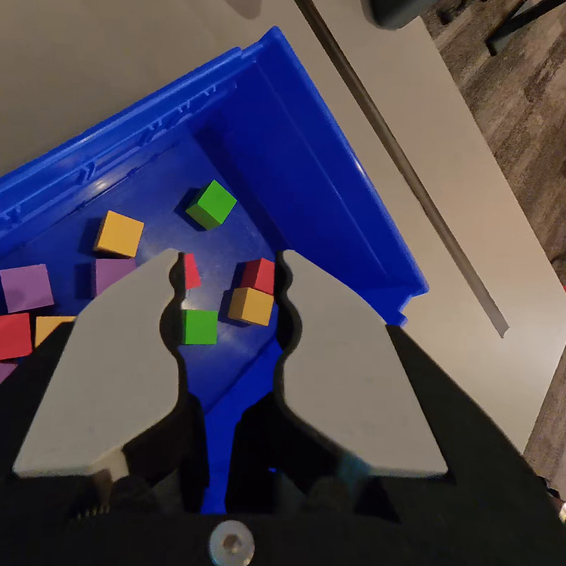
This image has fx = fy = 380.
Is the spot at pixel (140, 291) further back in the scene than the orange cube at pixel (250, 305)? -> no
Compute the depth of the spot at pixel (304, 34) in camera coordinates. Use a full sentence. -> The camera is separated from the spot at pixel (304, 34) by 15.3 in.
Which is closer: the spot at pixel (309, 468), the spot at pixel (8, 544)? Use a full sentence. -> Between the spot at pixel (309, 468) and the spot at pixel (8, 544), the lens is nearest to the spot at pixel (8, 544).
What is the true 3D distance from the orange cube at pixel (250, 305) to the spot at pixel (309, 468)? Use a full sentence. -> As the crow flies, the orange cube at pixel (250, 305) to the spot at pixel (309, 468) is 9.1 in.
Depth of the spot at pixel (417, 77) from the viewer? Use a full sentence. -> The range from the camera to the spot at pixel (417, 77) is 19.4 in.
